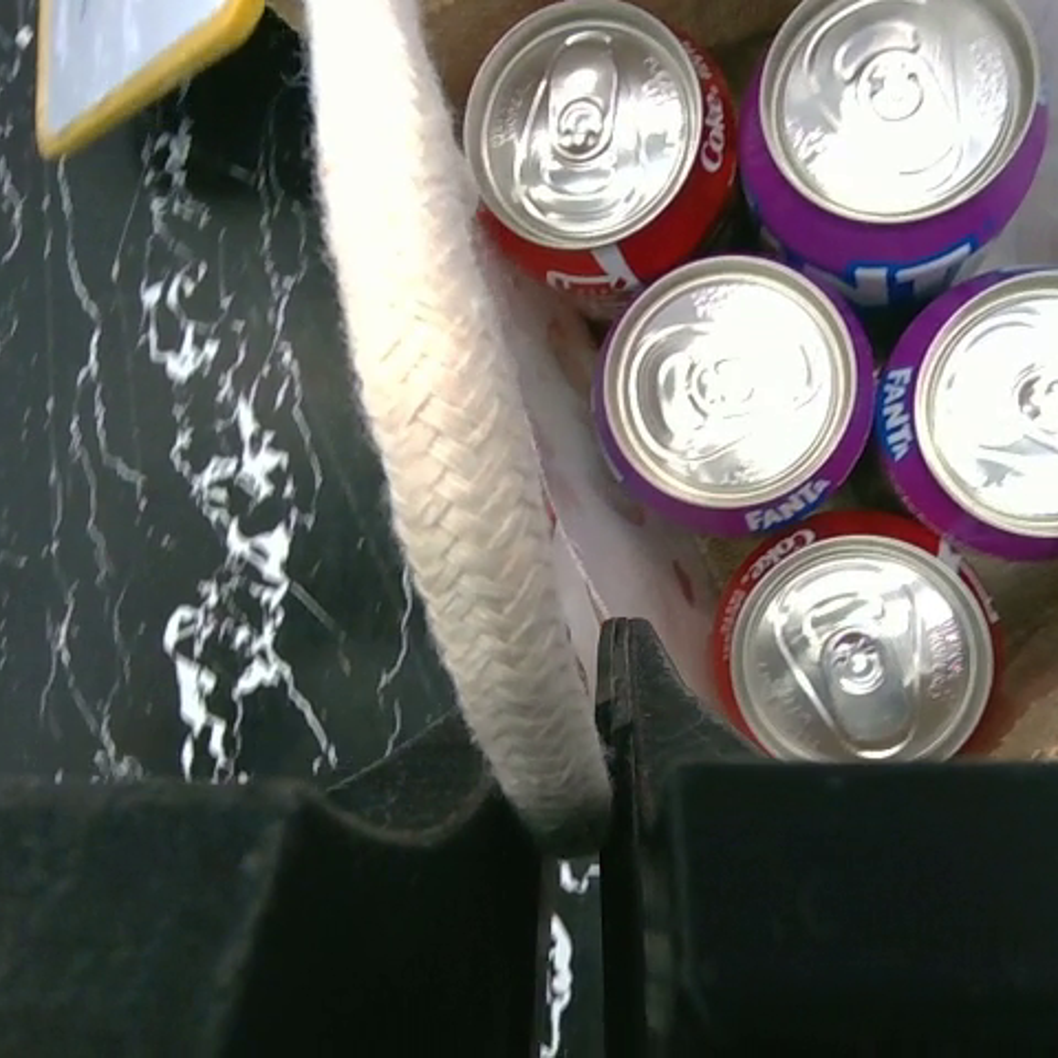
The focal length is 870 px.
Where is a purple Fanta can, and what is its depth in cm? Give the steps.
Pixel: (891, 131)
Edges: (741, 154), (1041, 154)
Apparent span = 1041 - 741 = 300 px
Physical span: about 6.2 cm
Distance = focal length * physical span / apparent span = 870 * 6.2 / 300 = 18.0 cm
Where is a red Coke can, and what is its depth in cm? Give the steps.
Pixel: (598, 120)
Edges: (488, 226), (712, 66)
Apparent span = sqrt((712 - 488)^2 + (226 - 66)^2) = 275 px
Physical span: about 6.0 cm
Distance = focal length * physical span / apparent span = 870 * 6.0 / 275 = 19.0 cm
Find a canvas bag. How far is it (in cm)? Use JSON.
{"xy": [525, 571], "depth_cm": 6.3}
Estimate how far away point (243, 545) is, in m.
0.342
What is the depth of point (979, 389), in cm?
18.4
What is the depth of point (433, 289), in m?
0.060
